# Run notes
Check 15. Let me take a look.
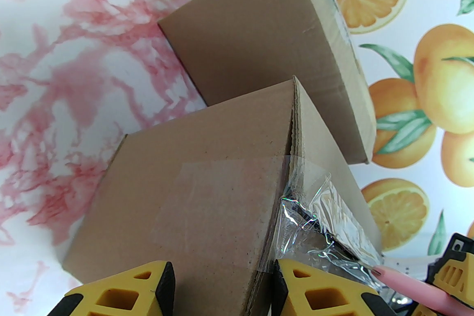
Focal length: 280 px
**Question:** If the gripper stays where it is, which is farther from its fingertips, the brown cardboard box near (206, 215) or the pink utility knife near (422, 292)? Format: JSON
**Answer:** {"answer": "pink utility knife"}

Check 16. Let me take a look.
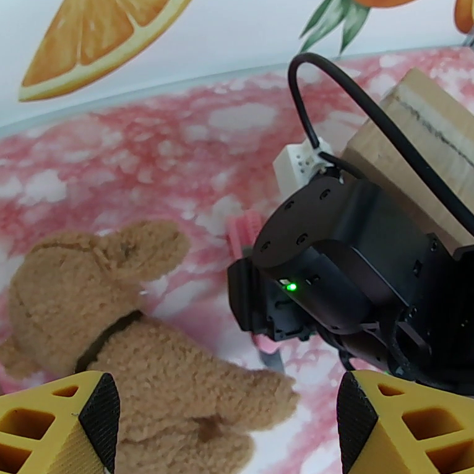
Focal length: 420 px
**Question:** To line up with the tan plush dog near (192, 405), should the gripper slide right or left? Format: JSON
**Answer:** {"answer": "left"}

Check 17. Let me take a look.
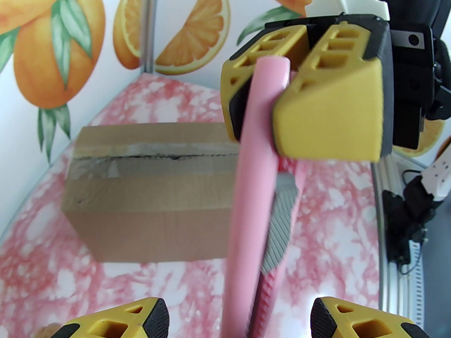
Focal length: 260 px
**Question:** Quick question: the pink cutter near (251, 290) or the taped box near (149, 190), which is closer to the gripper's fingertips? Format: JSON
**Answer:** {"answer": "pink cutter"}

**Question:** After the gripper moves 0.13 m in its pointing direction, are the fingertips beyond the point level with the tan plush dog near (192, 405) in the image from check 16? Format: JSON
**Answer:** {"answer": true}

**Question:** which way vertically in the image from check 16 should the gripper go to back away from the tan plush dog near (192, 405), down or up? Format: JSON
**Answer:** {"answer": "up"}

